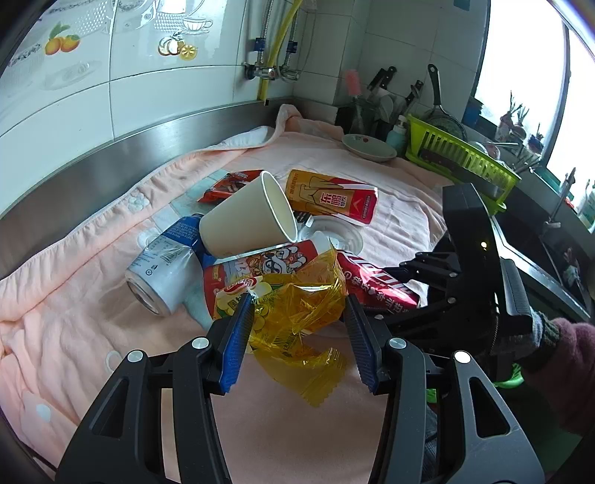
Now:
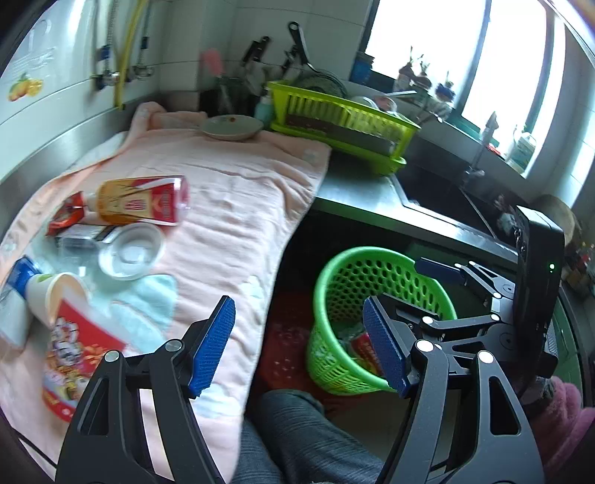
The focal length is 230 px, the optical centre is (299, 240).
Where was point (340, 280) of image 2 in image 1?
hidden
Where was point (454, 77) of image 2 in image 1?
[543, 130]
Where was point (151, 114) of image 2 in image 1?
[290, 116]
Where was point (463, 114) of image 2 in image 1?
[548, 166]
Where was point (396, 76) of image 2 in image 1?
[498, 124]
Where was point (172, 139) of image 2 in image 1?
[317, 145]
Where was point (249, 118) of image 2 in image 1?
[382, 143]
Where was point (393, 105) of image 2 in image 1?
[498, 153]
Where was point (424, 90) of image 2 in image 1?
[520, 140]
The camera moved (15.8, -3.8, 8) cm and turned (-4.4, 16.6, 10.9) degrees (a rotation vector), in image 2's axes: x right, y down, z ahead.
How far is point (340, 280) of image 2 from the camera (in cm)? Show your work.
Match in image 1: hidden, so can't triangulate
Depth: about 41.4 cm
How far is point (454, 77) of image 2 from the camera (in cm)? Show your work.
Match in image 1: (543, 130)
Lens distortion: too large to triangulate
Depth: about 62.3 cm
